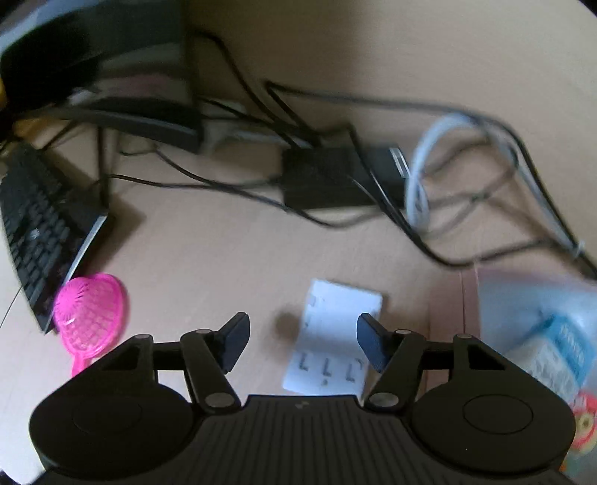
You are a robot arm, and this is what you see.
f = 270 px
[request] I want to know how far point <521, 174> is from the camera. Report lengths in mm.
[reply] Looks like 184 millimetres.
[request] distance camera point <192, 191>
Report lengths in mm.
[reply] About 243 millimetres.
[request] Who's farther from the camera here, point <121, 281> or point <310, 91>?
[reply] Point <310, 91> lies farther out.
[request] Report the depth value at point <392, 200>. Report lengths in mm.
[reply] Close to 198 millimetres.
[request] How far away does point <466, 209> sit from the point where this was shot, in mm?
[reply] It's 217 millimetres away.
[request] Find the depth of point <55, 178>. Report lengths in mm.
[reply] It's about 210 millimetres away.
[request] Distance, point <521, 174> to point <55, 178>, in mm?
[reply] Approximately 449 millimetres.
